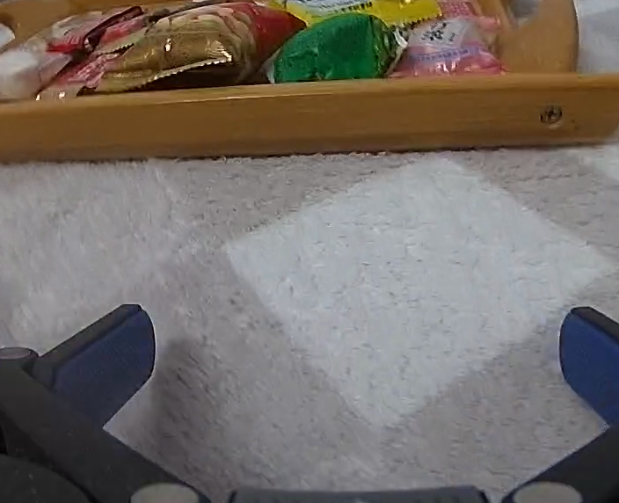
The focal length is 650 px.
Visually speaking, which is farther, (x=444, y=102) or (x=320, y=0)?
(x=320, y=0)

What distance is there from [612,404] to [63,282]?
0.534ft

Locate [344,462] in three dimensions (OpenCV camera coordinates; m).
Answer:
(0.007, 0.047, 0.139)

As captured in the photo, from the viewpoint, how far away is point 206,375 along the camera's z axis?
0.539 feet

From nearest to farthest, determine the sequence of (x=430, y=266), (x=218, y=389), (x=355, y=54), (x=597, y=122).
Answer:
(x=218, y=389)
(x=430, y=266)
(x=597, y=122)
(x=355, y=54)

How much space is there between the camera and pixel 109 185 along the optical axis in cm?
24.2

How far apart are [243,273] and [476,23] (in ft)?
0.511

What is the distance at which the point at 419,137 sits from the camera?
229 mm

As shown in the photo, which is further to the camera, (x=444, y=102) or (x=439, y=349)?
(x=444, y=102)

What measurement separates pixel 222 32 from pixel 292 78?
35 mm

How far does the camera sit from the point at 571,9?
247mm

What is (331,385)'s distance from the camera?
15.8 centimetres

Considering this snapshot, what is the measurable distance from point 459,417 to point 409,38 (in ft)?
0.518

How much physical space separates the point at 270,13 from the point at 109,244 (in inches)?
5.27

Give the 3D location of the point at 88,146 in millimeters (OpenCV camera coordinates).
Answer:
(-90, -40, 253)

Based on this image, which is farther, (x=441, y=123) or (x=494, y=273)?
(x=441, y=123)

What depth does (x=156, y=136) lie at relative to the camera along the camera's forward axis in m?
0.245

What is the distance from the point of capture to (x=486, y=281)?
177 mm

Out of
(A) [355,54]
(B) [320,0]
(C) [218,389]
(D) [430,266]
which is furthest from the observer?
(B) [320,0]

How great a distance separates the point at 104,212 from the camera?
0.749 feet

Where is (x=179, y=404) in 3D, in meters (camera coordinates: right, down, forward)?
(-0.032, 0.038, 0.157)

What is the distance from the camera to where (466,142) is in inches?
9.00

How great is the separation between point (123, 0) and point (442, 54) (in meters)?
0.316
